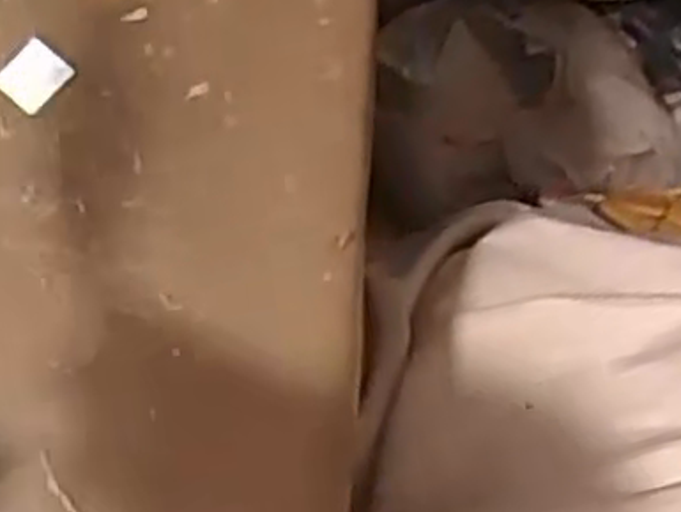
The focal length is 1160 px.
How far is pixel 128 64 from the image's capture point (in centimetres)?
40.6

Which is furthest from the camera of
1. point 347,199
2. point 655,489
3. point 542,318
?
point 542,318

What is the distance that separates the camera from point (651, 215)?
2.195ft

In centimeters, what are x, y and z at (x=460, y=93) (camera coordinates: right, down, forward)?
(10.7, -14.7, 107.3)

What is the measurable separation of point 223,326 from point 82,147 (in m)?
0.08

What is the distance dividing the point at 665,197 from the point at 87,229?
0.40m

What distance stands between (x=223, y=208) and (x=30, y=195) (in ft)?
0.21

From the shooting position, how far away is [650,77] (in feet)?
3.83

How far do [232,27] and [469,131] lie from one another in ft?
2.26

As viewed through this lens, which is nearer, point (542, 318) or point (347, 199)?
point (347, 199)

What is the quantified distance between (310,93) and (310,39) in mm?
22

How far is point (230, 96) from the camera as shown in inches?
15.89

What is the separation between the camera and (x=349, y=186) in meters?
0.39

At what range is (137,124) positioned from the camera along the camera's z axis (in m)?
0.40

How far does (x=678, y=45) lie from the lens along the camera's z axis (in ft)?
3.75

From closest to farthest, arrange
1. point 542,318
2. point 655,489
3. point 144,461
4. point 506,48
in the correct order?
1. point 144,461
2. point 655,489
3. point 542,318
4. point 506,48

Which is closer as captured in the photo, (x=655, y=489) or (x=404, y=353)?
(x=655, y=489)

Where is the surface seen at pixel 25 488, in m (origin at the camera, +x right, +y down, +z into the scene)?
(-0.097, 0.072, 0.349)

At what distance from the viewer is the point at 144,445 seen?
1.161 ft

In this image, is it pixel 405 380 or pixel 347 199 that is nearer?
pixel 347 199

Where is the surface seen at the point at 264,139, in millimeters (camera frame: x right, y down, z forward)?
(-26, -40, 398)

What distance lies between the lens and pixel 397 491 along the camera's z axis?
1.677 feet

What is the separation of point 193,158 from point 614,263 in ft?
0.66
